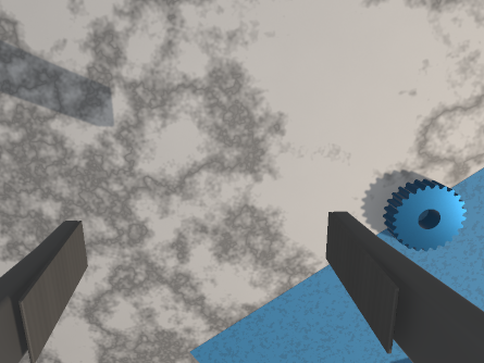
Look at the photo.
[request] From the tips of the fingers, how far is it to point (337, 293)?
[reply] 0.131 m
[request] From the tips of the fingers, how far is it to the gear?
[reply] 0.144 m
